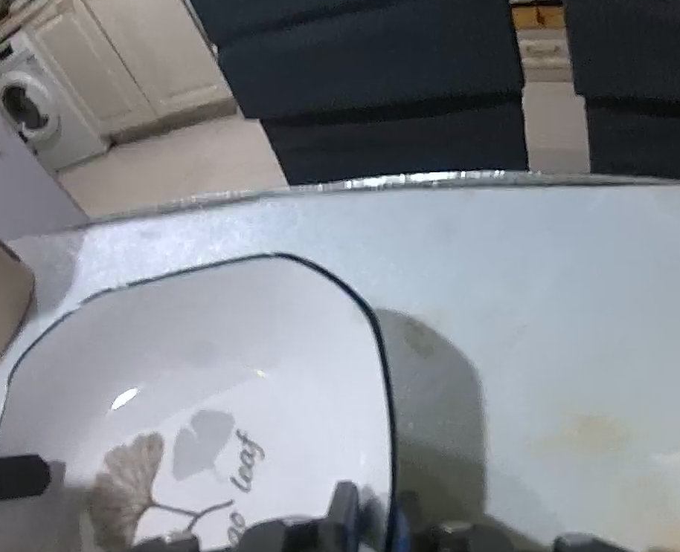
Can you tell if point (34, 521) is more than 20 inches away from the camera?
No
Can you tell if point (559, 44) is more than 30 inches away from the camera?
Yes
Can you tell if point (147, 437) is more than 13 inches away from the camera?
No
